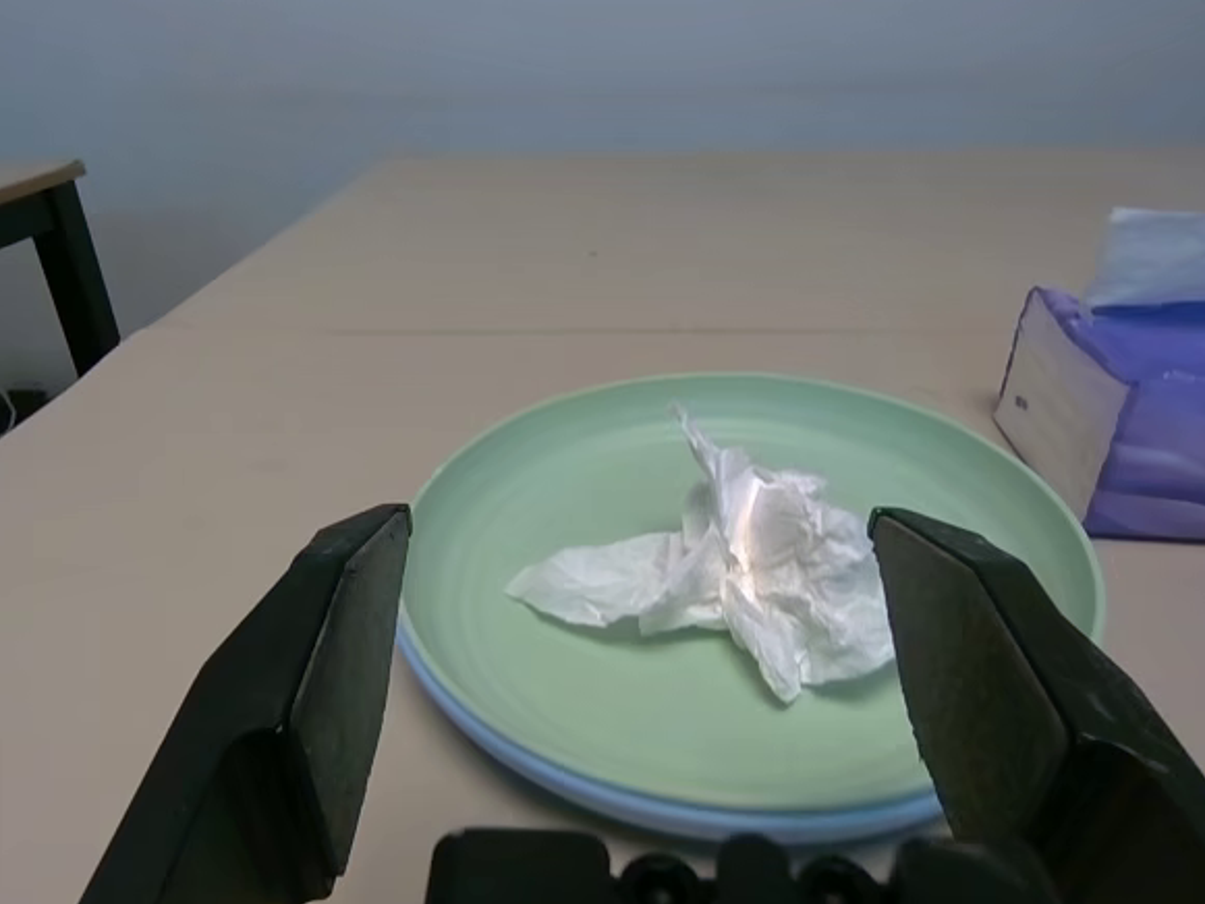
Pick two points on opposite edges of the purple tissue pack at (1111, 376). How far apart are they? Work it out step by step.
Real size ≈ 10.3 cm
Edges: (1111, 216), (1111, 535)
Apparent size = 535 − 216 = 319 px
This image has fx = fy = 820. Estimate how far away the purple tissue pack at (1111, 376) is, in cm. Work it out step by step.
Distance from the camera = focal length × real size / apparent size = 820 × 10.3 / 319 = 26.5 cm
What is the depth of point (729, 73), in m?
1.255
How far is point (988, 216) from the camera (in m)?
0.642
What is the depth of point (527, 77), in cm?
128.7
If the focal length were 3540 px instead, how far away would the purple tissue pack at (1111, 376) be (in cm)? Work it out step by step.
Distance from the camera = focal length × real size / apparent size = 3540 × 10.3 / 319 = 114.3 cm
